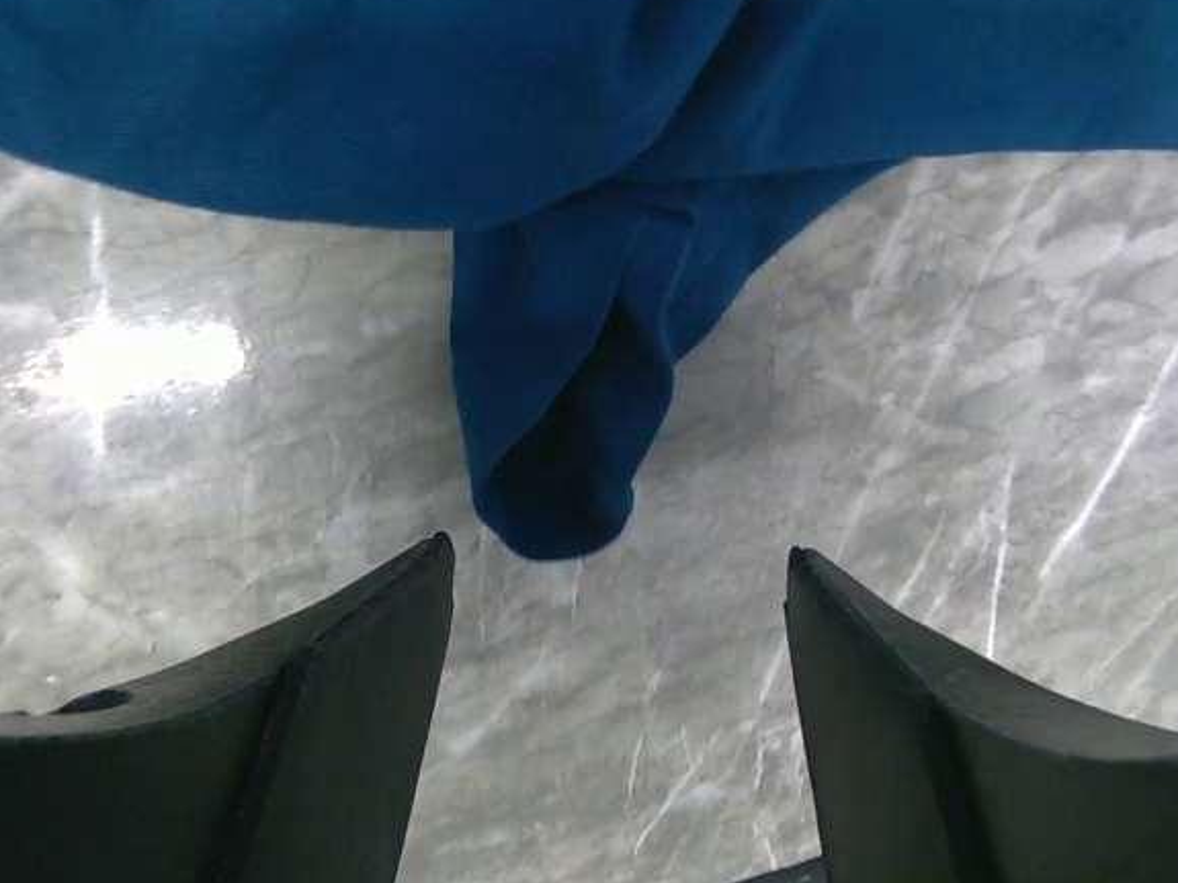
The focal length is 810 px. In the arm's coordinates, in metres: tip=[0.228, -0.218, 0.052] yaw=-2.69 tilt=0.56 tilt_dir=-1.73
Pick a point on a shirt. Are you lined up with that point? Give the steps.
Shirt: at (562, 410)
Going straight down, the gripper lands at: (574, 486)
Offset right in the picture: about -0.002 m
Offset up in the picture: about 0.018 m
Picture right, in the arm's axes = (cos(yaw), sin(yaw)) = (cos(-2.69), sin(-2.69)) = (-0.900, -0.436)
Picture up, in the arm's axes = (-sin(yaw), cos(yaw)) = (0.436, -0.900)
Move = offset right * picture right + offset up * picture up = -0.002 * (-0.900, -0.436) + 0.018 * (0.436, -0.900) = (0.010, -0.015) m
Target = tip + move = (0.228, -0.218) + (0.010, -0.015) = (0.238, -0.233) m
Length of the move = sqrt(0.010^2 + (-0.015)^2) = 0.018 m
Lined up (within 0.02 m)? 0.018 < 0.02, so yes
